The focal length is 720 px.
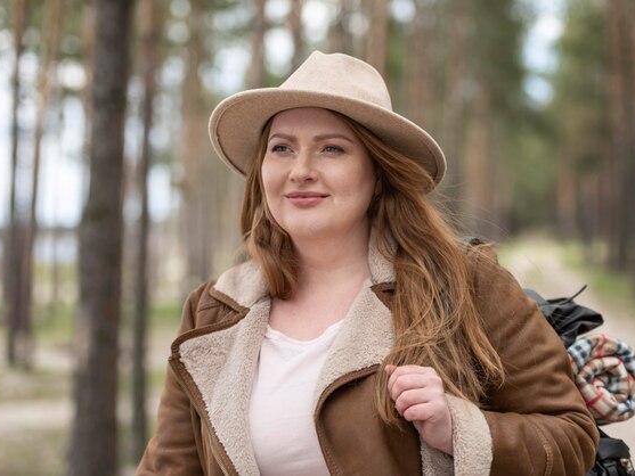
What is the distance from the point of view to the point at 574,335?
222cm

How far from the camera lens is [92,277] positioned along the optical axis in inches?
198

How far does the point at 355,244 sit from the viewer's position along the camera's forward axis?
2411 millimetres

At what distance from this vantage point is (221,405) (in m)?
2.16

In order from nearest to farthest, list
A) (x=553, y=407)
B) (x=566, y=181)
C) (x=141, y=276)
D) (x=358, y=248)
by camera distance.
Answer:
1. (x=553, y=407)
2. (x=358, y=248)
3. (x=141, y=276)
4. (x=566, y=181)

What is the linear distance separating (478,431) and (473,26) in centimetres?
2582

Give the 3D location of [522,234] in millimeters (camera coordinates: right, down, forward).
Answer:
(15186, -295, 53395)

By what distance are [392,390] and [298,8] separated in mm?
9558

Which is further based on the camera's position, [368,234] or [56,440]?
[56,440]

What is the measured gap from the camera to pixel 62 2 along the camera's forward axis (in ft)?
43.5

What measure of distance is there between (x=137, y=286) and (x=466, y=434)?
8013 mm

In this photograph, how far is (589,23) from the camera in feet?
74.8

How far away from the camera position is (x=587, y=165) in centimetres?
2670

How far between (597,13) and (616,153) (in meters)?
4.47

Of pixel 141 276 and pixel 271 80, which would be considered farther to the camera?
pixel 271 80

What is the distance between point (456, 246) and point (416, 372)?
483mm

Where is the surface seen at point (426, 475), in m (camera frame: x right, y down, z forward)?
(0.30, 0.64, 1.96)

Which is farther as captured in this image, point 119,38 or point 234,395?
point 119,38

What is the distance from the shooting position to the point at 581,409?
2.00m

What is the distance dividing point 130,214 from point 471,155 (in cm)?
1863

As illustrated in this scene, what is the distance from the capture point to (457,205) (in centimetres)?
277

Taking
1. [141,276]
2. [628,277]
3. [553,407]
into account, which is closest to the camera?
[553,407]

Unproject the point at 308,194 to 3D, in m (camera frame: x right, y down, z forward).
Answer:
(-0.03, -0.14, 2.26)
